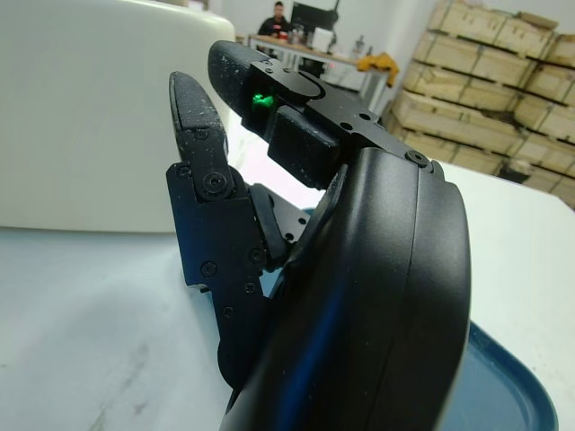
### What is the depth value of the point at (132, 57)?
around 15.8cm

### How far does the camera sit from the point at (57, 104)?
around 16.6cm

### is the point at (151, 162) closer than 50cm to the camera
yes

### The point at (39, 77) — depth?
around 15.6cm

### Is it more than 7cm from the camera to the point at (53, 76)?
yes

